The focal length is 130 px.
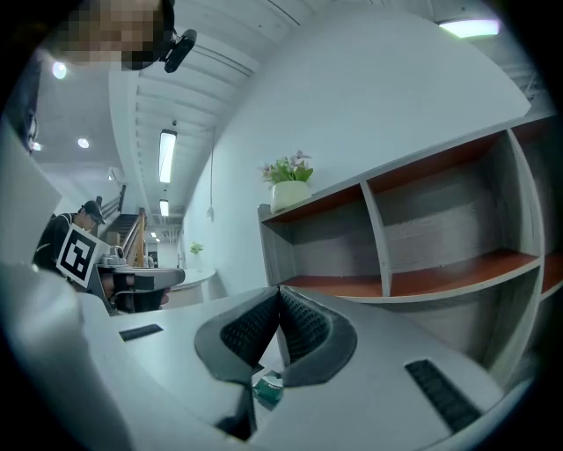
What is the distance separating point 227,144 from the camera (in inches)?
41.50

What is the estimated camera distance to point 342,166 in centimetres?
36.0

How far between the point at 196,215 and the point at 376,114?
7.331ft

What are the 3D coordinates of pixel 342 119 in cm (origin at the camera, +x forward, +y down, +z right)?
(34.8, -33.9, 19.9)

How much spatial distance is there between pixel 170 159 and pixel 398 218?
2.304 meters

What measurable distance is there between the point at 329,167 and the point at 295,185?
0.141 m

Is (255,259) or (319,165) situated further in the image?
(255,259)

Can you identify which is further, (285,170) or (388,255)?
(285,170)

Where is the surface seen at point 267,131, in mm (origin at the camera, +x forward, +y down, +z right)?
(631, -489, -74)

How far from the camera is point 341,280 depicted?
0.320 m

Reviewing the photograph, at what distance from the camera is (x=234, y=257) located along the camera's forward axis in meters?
0.850

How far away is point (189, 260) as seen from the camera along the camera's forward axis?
8.280ft

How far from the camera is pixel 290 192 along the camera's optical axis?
0.345m

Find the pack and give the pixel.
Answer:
(269, 389)

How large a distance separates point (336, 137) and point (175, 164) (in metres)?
2.735

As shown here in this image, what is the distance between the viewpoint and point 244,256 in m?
0.761

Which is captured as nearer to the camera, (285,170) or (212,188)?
(285,170)

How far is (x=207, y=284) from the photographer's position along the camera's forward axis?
1.400 meters
